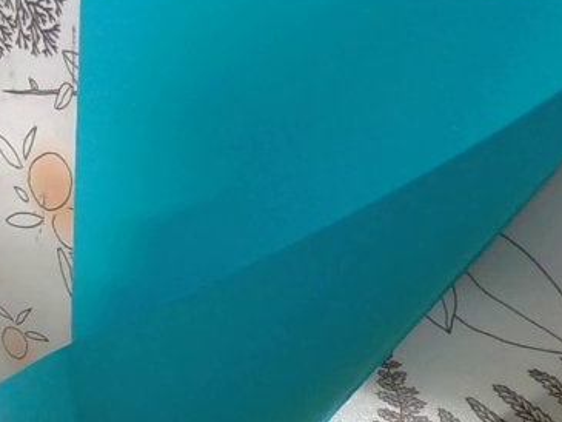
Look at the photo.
(1) How far is the point at column 10, row 82 away from the point located at column 299, row 190?
Solution: The direct distance between the point at column 10, row 82 and the point located at column 299, row 190 works out to 2.6 inches.
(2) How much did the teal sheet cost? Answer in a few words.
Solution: Can't tell from the photo.
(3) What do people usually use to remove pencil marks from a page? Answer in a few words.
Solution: A rubber eraser.
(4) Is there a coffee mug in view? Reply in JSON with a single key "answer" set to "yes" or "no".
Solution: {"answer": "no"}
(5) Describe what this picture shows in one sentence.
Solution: A teal sheet with a slanted, darker section lies over a pale surface decorated with line drawings of leaves, branches and orange fruit.
